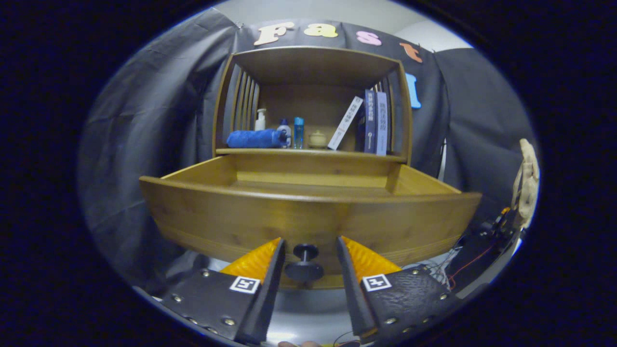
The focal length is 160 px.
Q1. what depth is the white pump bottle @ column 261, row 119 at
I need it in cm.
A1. 58.4 centimeters

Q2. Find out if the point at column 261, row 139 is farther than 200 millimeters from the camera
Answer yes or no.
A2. yes

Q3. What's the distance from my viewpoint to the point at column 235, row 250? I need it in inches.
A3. 6.1 inches

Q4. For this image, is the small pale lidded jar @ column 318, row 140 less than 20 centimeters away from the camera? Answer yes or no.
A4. no

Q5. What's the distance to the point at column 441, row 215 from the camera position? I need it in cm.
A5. 13.7 centimeters

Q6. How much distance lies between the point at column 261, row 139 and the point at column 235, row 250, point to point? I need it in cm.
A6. 34.9 centimeters

